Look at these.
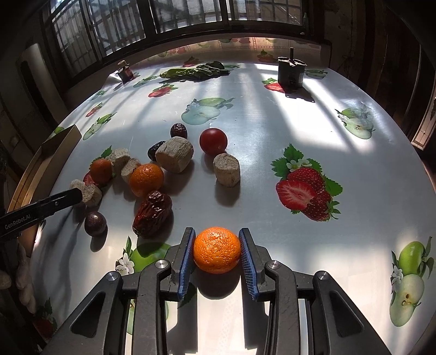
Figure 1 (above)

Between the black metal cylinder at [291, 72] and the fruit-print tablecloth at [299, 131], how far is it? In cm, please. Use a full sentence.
Between the fruit-print tablecloth at [299, 131] and the black metal cylinder at [291, 72], the distance is 17.4 cm.
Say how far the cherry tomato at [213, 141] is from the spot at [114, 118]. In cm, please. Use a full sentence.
The cherry tomato at [213, 141] and the spot at [114, 118] are 27.8 cm apart.
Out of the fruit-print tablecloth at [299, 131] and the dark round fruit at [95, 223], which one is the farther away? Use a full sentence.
Of the fruit-print tablecloth at [299, 131] and the dark round fruit at [95, 223], the more distant from the viewpoint is the fruit-print tablecloth.
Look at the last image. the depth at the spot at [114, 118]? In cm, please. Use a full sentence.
In camera coordinates, the spot at [114, 118] has a depth of 29.6 cm.
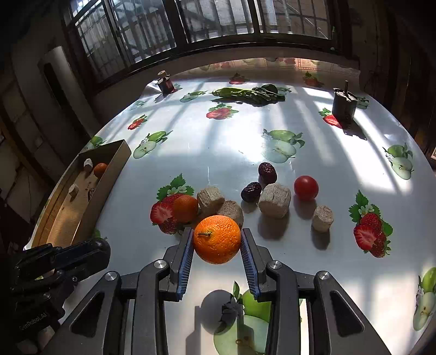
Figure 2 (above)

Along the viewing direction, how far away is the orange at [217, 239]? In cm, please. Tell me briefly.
The orange at [217, 239] is at a depth of 10.6 cm.
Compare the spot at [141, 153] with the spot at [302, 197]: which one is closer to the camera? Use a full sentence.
Checking the spot at [141, 153] against the spot at [302, 197], the one with less depth is the spot at [302, 197].
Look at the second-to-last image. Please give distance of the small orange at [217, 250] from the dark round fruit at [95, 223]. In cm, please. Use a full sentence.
The distance separating the small orange at [217, 250] and the dark round fruit at [95, 223] is roughly 12.5 cm.
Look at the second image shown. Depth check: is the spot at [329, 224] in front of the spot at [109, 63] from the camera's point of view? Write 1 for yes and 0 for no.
1
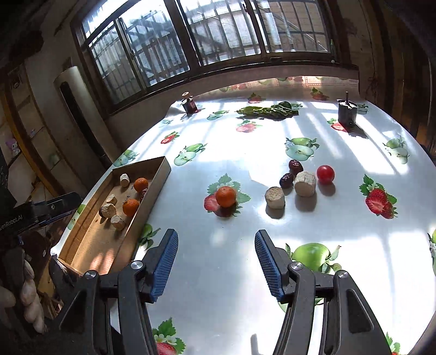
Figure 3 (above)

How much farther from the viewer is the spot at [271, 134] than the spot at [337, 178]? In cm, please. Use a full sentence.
Measured from the camera, the spot at [271, 134] sits behind the spot at [337, 178] by 14.8 cm.
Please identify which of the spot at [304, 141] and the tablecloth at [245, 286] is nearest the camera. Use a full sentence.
In this photo, of the spot at [304, 141] and the tablecloth at [245, 286], the one closer to the camera is the tablecloth at [245, 286].
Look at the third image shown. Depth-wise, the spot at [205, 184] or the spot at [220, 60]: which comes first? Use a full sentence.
Checking the spot at [205, 184] against the spot at [220, 60], the one with less depth is the spot at [205, 184].
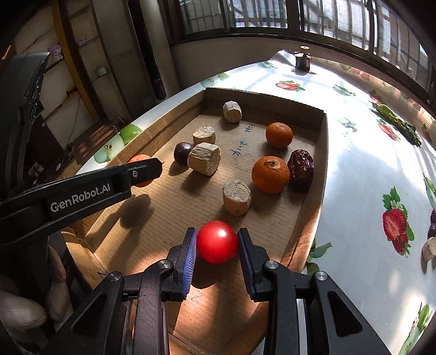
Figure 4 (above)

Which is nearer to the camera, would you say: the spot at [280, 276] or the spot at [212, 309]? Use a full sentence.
Out of the spot at [280, 276] and the spot at [212, 309], closest to the camera is the spot at [280, 276].
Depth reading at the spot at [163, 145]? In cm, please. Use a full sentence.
From where the picture was taken, the spot at [163, 145] is about 22.8 cm away.
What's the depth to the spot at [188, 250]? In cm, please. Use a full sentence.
The camera sees the spot at [188, 250] at a depth of 8.9 cm.
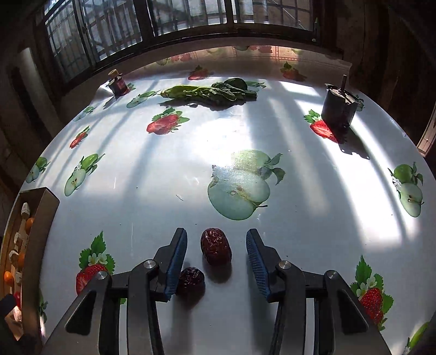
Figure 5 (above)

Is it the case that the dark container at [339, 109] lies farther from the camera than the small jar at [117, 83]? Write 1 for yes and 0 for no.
0
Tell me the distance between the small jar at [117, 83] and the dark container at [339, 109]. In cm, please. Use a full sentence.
The small jar at [117, 83] and the dark container at [339, 109] sit about 61.4 cm from each other.
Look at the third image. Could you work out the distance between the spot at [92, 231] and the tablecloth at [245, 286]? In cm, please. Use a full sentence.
distance from the spot at [92, 231] to the tablecloth at [245, 286] is roughly 35.0 cm
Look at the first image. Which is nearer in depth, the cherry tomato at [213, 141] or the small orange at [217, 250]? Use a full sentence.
Between the cherry tomato at [213, 141] and the small orange at [217, 250], the one that comes first in depth is the small orange.
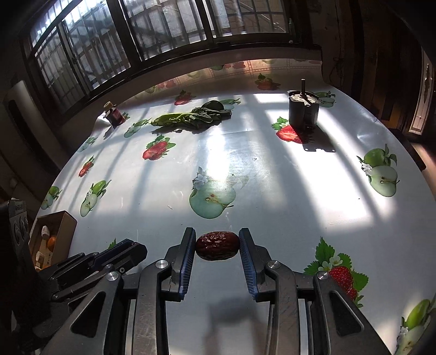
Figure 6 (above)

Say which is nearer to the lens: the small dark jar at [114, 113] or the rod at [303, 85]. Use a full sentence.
Of the small dark jar at [114, 113] and the rod at [303, 85], nearest the camera position is the rod.
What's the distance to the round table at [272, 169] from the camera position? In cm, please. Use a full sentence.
The distance from the camera to the round table at [272, 169] is 22.2 cm.
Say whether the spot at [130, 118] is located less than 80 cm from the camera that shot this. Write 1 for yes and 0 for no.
1
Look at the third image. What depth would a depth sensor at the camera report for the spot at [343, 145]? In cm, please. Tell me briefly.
The spot at [343, 145] sits 27.5 cm from the camera.
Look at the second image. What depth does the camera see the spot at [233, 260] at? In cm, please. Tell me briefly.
The spot at [233, 260] sits 16.1 cm from the camera.
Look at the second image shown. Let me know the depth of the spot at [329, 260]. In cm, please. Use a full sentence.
The spot at [329, 260] lies at roughly 13.3 cm from the camera.
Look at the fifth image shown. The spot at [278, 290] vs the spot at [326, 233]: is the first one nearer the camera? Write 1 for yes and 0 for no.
1
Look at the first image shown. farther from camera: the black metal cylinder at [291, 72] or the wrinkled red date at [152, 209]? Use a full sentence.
Of the pair the black metal cylinder at [291, 72] and the wrinkled red date at [152, 209], the one farther out is the black metal cylinder.
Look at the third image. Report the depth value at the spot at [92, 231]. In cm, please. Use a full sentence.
Looking through the camera, the spot at [92, 231] is about 30.5 cm away.
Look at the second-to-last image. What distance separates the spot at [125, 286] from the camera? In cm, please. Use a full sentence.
From where the picture was taken, the spot at [125, 286] is about 6.4 cm away.
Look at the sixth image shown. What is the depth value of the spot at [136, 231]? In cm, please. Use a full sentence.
Seen from the camera, the spot at [136, 231] lies at a depth of 20.7 cm.
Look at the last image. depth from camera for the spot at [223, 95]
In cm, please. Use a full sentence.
The spot at [223, 95] appears at a camera distance of 43.0 cm.
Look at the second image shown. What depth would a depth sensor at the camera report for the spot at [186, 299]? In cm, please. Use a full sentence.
The range from the camera to the spot at [186, 299] is 14.2 cm.
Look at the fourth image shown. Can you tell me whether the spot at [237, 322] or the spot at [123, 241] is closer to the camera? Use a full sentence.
The nearer to the camera, of the spot at [237, 322] and the spot at [123, 241], is the spot at [237, 322].
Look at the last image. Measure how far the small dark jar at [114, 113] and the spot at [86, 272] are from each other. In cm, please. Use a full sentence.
A string stretched from the small dark jar at [114, 113] to the spot at [86, 272] would measure 59.0 cm.
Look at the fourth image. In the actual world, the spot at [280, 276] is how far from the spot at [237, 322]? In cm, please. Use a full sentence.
A straight line from the spot at [280, 276] to the spot at [237, 322] would be 6.4 cm long.
